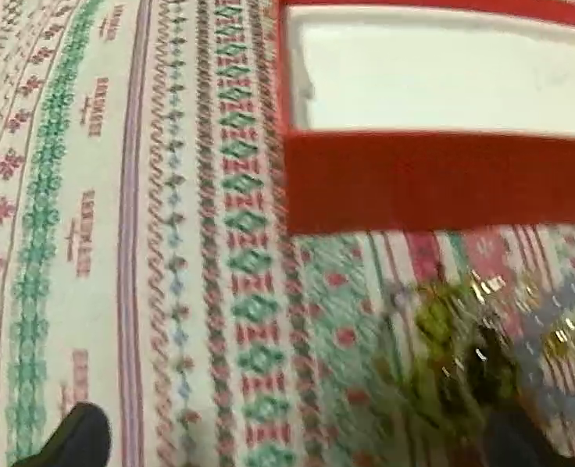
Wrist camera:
Could you estimate how far the point at [79, 165] is from the camera? No need to be exact.
Answer:
In this image, the depth of the point at [79, 165] is roughly 204 millimeters.
Could you estimate how far the point at [358, 36] is from the camera? No need to be exact.
Answer:
In this image, the depth of the point at [358, 36] is roughly 191 millimeters.
Could you estimate how far the point at [529, 164] is from the camera? No need to be exact.
Answer:
In this image, the depth of the point at [529, 164] is roughly 149 millimeters.
Could you estimate how far the point at [482, 382] is from the camera? No need to be exact.
Answer:
In this image, the depth of the point at [482, 382] is roughly 146 millimeters.
